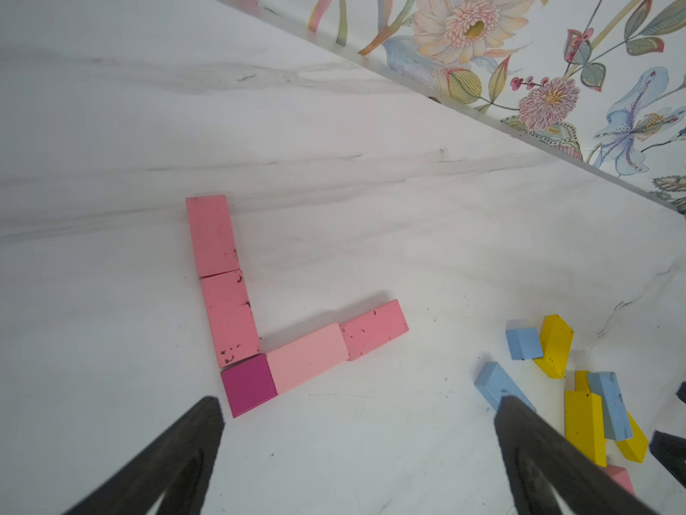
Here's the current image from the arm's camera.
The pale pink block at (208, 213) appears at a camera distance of 8.7 inches.
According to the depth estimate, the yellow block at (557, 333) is 12.8 inches from the camera.
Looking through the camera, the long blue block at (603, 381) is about 12.1 inches away.
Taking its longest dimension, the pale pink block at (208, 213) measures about 2.3 inches.
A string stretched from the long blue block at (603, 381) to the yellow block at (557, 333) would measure 2.3 inches.
